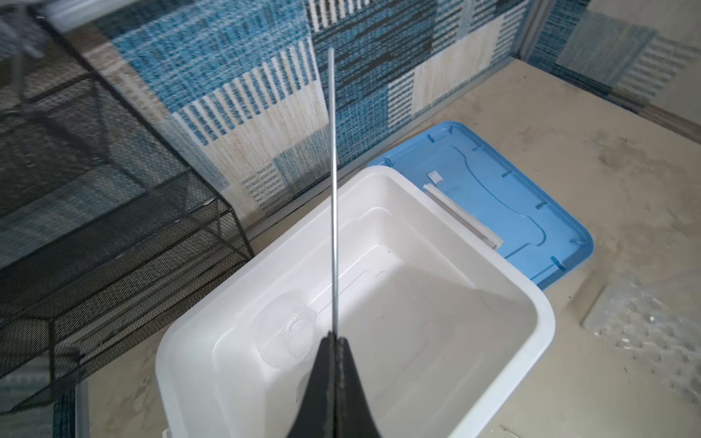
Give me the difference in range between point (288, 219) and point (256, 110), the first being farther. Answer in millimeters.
132 millimetres
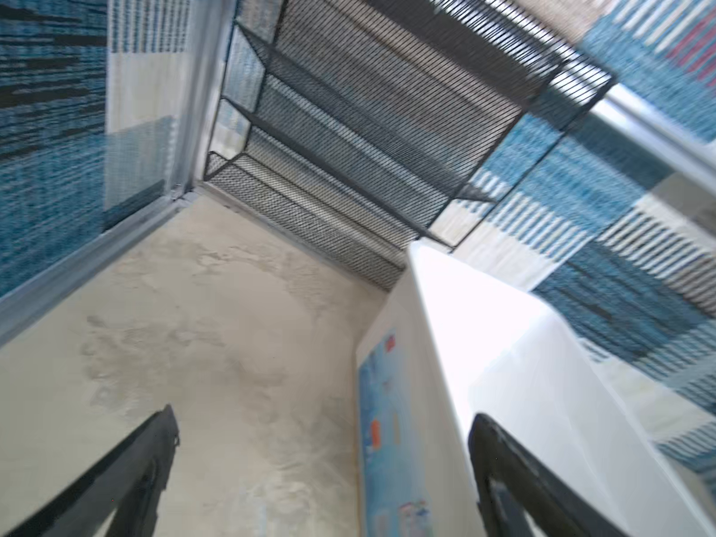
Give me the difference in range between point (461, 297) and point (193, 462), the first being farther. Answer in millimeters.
148 millimetres
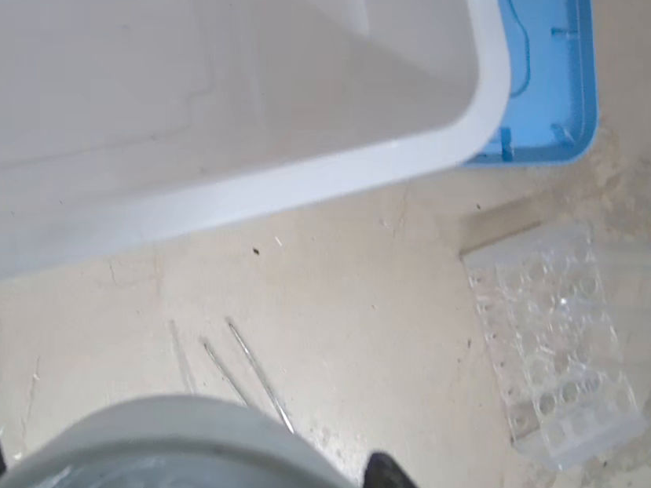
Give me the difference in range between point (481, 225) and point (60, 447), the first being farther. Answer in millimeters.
358 millimetres
